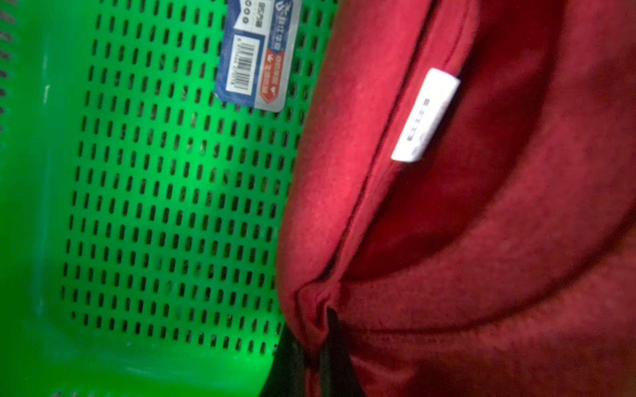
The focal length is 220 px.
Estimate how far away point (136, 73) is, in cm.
12.4
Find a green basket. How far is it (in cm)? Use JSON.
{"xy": [146, 172], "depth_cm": 13.1}
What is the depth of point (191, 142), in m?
0.13
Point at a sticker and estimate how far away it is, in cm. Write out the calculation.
Position in the image: (261, 22)
Edges: (221, 44), (291, 56)
Apparent size = √((291 − 221)² + (56 − 44)²) = 71 px
True size ≈ 3.7 cm
Distance from the camera = focal length × true size ÷ apparent size = 220 × 3.7 ÷ 71 = 11.5 cm
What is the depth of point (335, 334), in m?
0.07
